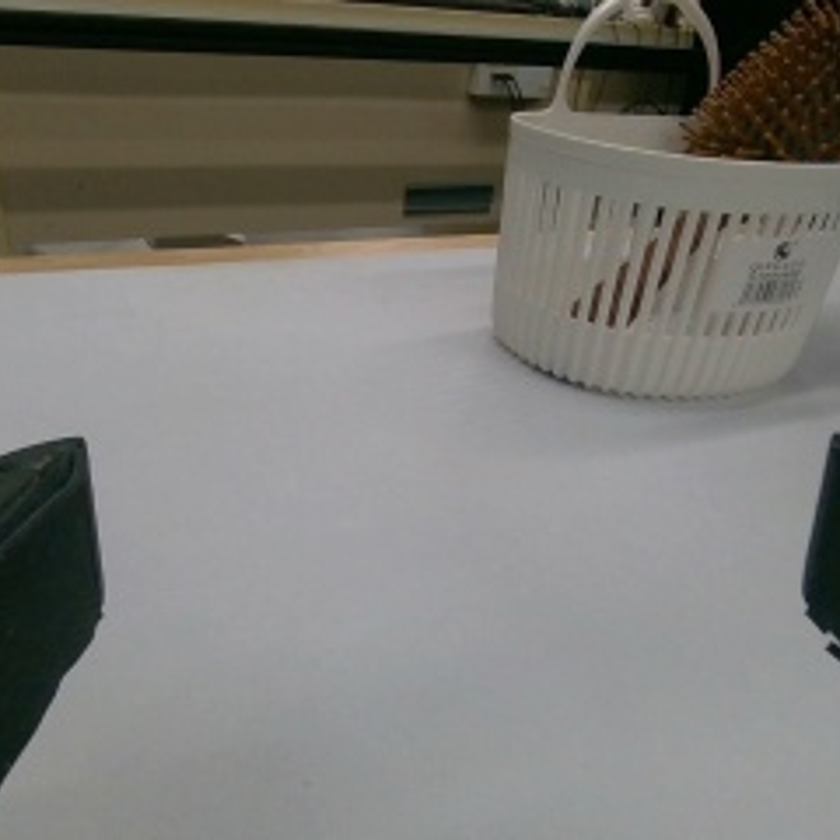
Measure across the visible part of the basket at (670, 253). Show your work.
Physical size ≈ 15.0 cm
Opposite edges: (513, 143), (811, 326)
Size in the image = √((811 − 513)² + (326 − 143)²) = 350 px
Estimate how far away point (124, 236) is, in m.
1.428
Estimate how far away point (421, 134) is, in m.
1.542
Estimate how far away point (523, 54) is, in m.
1.203
